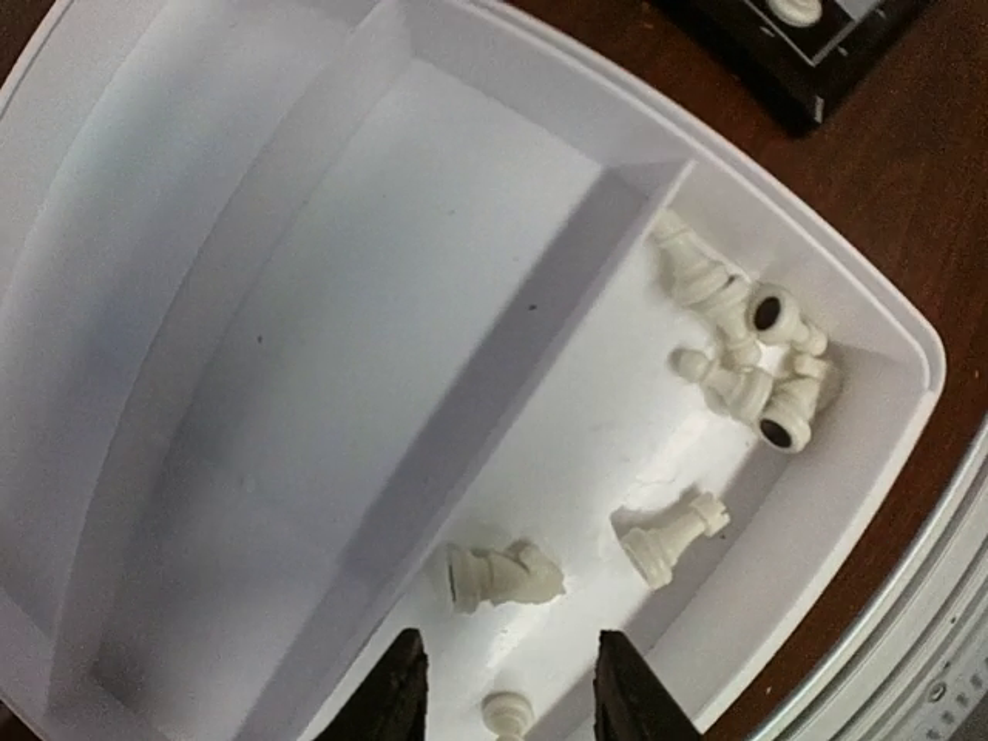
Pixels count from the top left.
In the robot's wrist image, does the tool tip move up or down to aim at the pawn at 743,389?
up
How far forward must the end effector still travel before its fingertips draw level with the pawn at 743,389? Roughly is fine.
2 inches
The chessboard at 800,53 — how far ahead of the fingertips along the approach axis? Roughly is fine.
3 inches
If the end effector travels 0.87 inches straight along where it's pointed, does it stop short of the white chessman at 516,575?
yes
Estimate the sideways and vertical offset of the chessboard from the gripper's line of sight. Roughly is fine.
right: 3 inches, up: 5 inches
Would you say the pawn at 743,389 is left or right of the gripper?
right
